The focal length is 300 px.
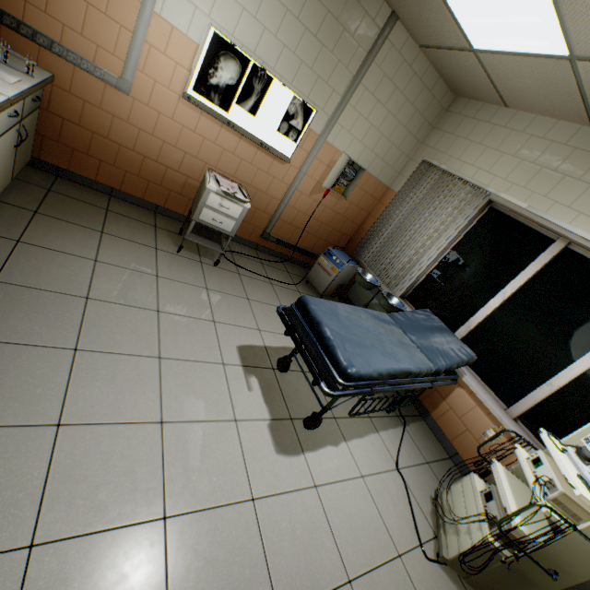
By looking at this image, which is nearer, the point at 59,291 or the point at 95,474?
the point at 95,474

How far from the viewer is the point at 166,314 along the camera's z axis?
2.50m

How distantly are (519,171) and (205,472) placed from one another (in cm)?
422

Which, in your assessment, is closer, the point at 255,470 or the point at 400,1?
the point at 255,470

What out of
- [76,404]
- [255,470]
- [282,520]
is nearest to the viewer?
[76,404]

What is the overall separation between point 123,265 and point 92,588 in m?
2.21

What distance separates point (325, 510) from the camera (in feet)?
6.35

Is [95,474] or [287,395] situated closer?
[95,474]

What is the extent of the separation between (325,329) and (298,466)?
0.98m

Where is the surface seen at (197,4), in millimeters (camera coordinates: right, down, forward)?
(-905, -2707, 2746)

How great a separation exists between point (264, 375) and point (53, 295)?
5.44ft

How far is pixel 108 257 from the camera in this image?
2.65 metres

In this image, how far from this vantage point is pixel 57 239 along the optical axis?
248 cm

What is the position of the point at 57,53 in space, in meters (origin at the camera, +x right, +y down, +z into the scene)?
(-2.09, -2.13, 2.60)

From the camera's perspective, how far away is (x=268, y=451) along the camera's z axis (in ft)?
6.68

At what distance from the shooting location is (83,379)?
1728 millimetres

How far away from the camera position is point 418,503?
2434mm

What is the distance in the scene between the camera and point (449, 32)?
298 cm

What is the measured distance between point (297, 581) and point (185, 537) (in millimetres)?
639

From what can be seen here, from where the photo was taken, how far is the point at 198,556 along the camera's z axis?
1399 mm

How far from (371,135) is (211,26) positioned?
2320 millimetres

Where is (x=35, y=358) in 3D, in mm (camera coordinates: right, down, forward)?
(-1472, 358, 1673)

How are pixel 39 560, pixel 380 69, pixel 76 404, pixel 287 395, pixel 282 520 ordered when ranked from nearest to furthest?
pixel 39 560 → pixel 76 404 → pixel 282 520 → pixel 287 395 → pixel 380 69
